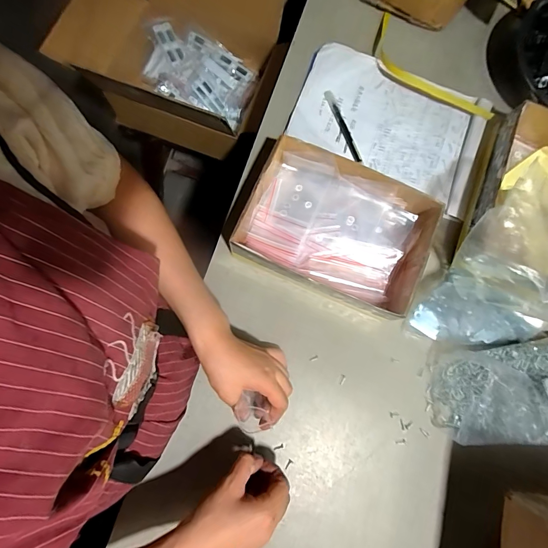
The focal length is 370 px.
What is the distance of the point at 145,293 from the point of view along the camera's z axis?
1.042 feet

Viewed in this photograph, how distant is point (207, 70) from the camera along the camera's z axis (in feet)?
2.623

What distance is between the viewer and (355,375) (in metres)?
0.519

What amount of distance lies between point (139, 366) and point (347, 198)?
14.71 inches

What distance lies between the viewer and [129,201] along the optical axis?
41.0 cm

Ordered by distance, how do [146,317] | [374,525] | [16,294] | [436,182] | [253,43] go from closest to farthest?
[16,294], [146,317], [374,525], [436,182], [253,43]

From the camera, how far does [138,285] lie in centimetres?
30.8

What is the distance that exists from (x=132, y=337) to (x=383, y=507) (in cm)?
41.9

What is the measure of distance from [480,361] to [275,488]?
32.6 centimetres

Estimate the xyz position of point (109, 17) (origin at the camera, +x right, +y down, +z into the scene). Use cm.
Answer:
(-35.5, -55.3, 79.0)

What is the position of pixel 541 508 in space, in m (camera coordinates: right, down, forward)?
(0.281, 0.246, 0.385)

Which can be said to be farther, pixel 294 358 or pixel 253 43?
pixel 253 43

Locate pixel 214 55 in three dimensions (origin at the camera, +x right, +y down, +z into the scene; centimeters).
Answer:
(-13.2, -48.2, 80.9)

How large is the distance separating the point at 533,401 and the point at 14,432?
21.88 inches

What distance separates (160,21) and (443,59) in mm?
591

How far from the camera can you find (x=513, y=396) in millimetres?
487

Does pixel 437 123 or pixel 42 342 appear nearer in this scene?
pixel 42 342

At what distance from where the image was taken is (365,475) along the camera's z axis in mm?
495

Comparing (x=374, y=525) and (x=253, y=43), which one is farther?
(x=253, y=43)

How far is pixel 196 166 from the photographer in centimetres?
124.6

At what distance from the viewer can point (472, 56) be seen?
25.35 inches

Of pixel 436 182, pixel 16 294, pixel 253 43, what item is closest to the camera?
pixel 16 294

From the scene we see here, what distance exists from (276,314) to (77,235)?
1.053 feet
